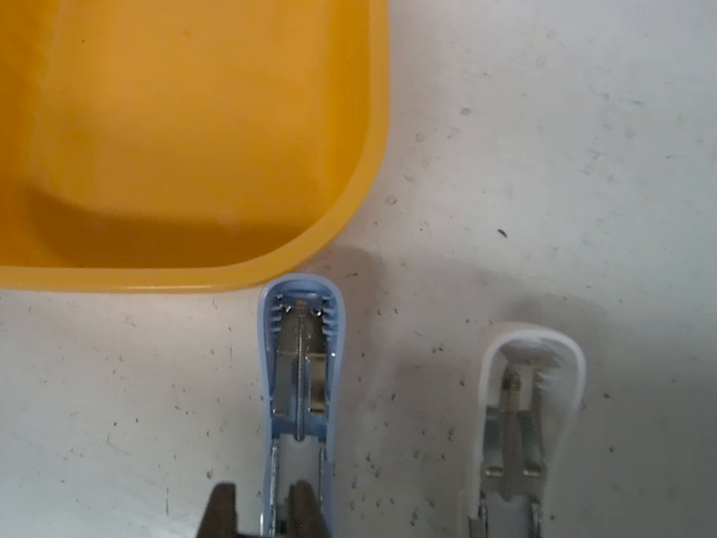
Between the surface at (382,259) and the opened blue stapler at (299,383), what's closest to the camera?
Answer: The opened blue stapler at (299,383)
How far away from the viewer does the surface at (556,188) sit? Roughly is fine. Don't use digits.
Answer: Twenty centimetres
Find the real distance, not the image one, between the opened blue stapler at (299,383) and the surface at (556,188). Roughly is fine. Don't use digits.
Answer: Twelve centimetres
